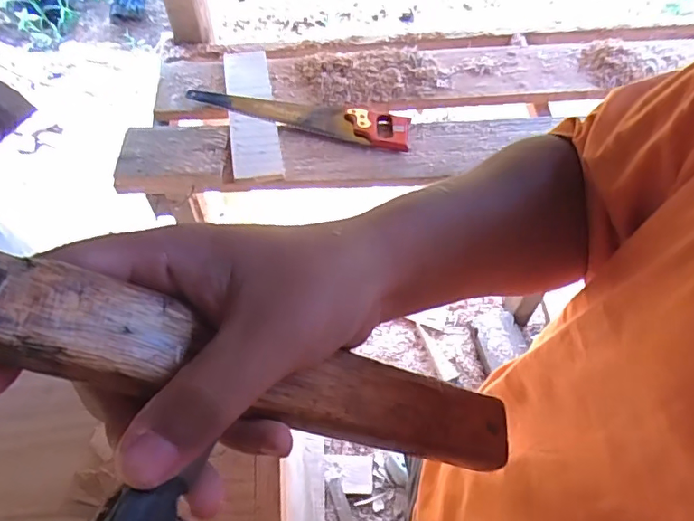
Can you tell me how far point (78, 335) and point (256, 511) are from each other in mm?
247

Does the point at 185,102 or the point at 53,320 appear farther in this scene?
the point at 185,102

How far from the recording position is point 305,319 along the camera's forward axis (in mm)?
185

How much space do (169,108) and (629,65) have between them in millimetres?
996

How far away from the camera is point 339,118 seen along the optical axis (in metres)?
1.071

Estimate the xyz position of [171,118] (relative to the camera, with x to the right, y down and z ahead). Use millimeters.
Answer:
(-383, -310, 1135)

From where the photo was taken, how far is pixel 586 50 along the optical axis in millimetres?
1194

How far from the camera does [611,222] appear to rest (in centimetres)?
29.0

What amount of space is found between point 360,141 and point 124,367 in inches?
35.74

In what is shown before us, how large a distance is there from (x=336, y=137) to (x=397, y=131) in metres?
0.125

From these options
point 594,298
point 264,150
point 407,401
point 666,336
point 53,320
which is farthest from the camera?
point 264,150

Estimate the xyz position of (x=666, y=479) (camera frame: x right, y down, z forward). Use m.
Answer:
(0.121, 0.083, 0.197)

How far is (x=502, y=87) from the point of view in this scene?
112.6 cm

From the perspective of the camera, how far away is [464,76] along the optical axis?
44.94 inches

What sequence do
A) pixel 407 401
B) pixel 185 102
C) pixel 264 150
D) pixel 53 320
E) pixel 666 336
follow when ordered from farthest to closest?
pixel 185 102, pixel 264 150, pixel 407 401, pixel 666 336, pixel 53 320

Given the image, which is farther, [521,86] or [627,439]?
[521,86]

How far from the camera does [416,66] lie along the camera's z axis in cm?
114.8

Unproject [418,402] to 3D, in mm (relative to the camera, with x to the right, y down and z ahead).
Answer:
(35, 69, 253)

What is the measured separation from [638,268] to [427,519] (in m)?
0.220

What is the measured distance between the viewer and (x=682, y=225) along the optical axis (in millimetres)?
227

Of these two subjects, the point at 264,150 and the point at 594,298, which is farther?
the point at 264,150

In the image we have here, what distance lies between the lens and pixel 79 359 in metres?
0.157

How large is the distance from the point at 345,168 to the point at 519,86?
17.35 inches
